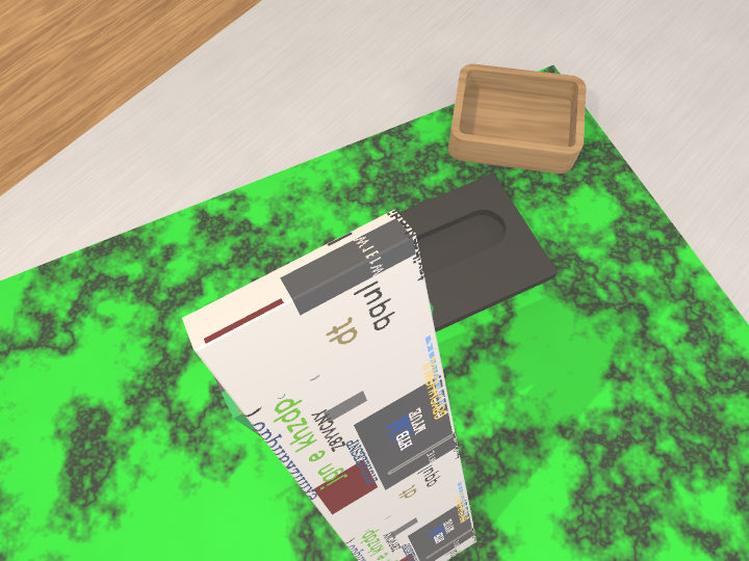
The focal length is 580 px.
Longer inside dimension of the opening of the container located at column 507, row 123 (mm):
80
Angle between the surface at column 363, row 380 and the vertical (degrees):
20
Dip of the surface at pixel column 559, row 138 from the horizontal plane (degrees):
0
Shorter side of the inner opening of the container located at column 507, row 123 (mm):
58
